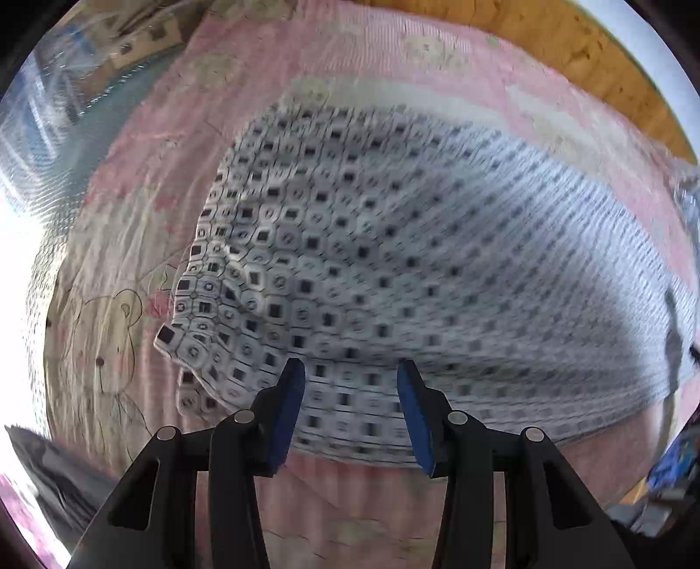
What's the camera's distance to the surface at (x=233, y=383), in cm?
11.2cm

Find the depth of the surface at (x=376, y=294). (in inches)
5.5in

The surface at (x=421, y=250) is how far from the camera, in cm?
14.8cm

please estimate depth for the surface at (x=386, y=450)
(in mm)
117mm

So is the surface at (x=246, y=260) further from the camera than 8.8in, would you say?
no

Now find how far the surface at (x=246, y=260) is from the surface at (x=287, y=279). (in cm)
2.6cm

